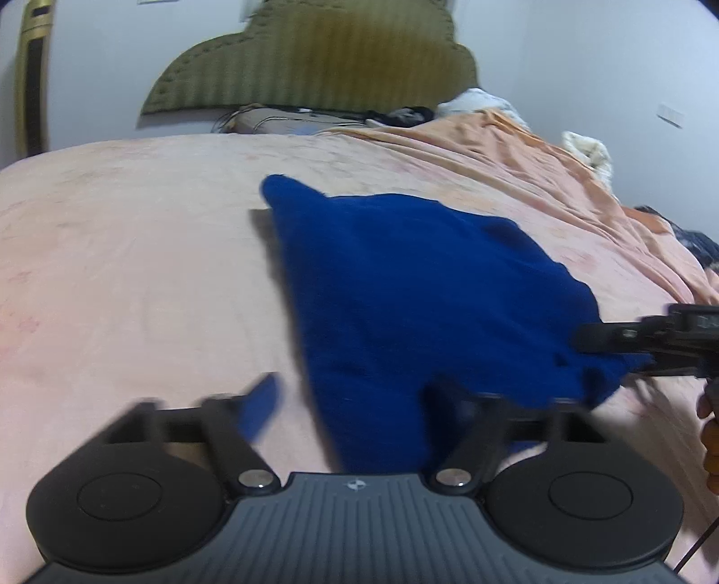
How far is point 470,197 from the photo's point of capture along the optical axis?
1.535 ft

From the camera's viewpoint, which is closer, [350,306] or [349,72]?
[350,306]

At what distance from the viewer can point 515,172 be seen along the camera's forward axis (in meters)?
0.614

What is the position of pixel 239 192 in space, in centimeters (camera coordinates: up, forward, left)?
(11.7, 34.2, 12.7)

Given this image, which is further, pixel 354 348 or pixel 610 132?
pixel 610 132

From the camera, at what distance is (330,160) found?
50.5 cm

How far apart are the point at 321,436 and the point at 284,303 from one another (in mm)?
96

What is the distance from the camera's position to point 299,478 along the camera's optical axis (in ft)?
0.207

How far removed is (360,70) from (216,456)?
171.4cm

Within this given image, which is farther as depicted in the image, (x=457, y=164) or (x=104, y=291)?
(x=457, y=164)

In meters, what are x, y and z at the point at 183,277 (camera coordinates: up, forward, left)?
(0.015, 0.209, 0.117)

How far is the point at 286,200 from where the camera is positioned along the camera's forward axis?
257mm

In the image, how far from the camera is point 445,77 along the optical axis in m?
1.599

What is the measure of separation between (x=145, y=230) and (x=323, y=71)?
141.1cm

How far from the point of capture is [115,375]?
5.36 inches

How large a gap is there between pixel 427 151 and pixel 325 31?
1079 mm

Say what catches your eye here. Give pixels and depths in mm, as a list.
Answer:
- pink bed sheet (126,252): 219 mm
- orange blanket (539,153): 721 mm
- green padded headboard (315,59): 1214 mm
- folded dark blue garment (418,288): 208 mm

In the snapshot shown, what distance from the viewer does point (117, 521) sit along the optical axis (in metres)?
0.040
